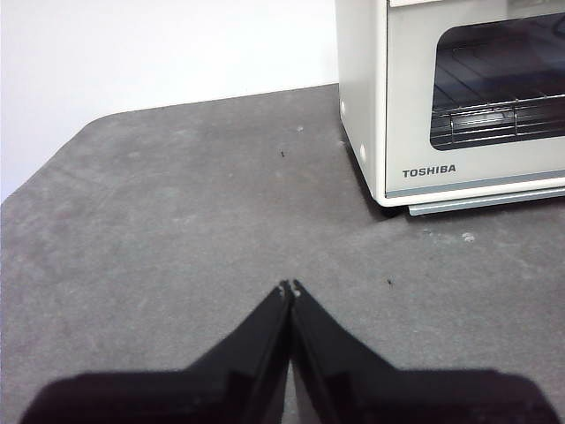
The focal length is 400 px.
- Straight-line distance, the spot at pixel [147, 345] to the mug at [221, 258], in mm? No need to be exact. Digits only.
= No mug visible.
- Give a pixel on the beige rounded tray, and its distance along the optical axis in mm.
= No beige rounded tray in this image.
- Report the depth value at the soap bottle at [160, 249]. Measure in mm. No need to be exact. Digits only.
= Not in frame.
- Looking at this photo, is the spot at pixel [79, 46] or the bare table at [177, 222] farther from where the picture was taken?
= spot at pixel [79, 46]
